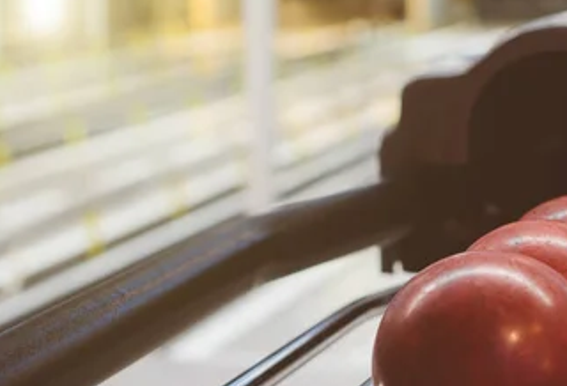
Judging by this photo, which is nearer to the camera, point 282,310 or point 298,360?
point 298,360

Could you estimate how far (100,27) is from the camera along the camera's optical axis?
1325 cm

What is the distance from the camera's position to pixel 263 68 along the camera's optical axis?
13.5 feet

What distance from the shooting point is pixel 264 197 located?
414cm

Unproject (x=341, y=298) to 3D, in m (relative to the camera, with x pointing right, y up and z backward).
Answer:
(0.18, -0.32, -4.58)

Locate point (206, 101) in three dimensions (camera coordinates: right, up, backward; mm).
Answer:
(-514, 609, -9993)

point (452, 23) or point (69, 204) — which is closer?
point (69, 204)

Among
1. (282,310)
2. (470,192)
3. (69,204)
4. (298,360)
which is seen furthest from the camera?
(69,204)

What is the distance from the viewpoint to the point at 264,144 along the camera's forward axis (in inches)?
162

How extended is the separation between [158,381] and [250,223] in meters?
1.12

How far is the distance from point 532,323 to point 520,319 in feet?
0.05

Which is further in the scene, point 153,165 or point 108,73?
point 108,73

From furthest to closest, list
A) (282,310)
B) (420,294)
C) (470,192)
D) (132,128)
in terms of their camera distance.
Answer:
(132,128) → (282,310) → (470,192) → (420,294)

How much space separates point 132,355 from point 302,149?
627 cm

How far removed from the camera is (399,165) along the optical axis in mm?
2721

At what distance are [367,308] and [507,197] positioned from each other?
44 cm

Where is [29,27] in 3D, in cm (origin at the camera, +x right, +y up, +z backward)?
(-212, 138, -1254)

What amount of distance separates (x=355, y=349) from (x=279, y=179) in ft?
11.8

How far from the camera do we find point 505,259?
1585 mm

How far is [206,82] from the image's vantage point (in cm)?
1093

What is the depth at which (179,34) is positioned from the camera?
1369 centimetres

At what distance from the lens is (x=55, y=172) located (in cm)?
731

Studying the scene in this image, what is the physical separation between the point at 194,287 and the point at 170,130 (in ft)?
22.4
